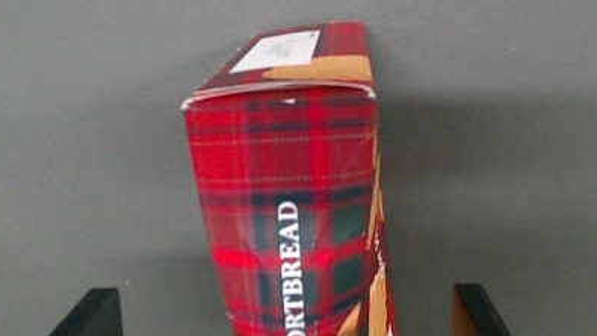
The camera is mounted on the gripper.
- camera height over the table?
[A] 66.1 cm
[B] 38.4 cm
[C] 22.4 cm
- C
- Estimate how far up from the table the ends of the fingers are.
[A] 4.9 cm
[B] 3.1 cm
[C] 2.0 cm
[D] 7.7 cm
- D
